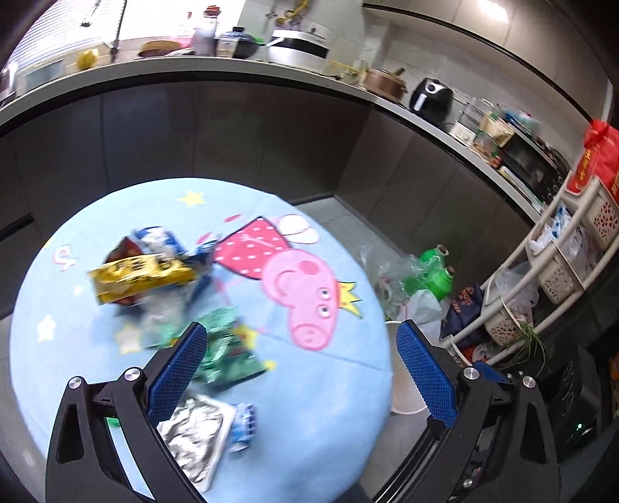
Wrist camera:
Query: The surface at (463, 104) is how far from the camera?
Result: I'd estimate 44.3 inches.
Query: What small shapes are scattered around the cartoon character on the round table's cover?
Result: Yellow and white stars
Query: distance the blue tablecloth @ (329, 387) and the green wrapper @ (223, 348)
Result: Looks like 4.9 inches.
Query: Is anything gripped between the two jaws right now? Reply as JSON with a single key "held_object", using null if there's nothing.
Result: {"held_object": null}
Query: Depth-wise, the green wrapper @ (223, 348) or the blue tablecloth @ (329, 387): which comes first?
Result: It looks like the green wrapper is nearer.
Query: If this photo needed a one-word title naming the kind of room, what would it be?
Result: Kitchen
Query: depth of the surface at (230, 419)
Result: Its depth is about 6.9 inches.
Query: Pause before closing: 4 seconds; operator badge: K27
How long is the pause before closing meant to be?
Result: The pause before closing is 4 seconds.
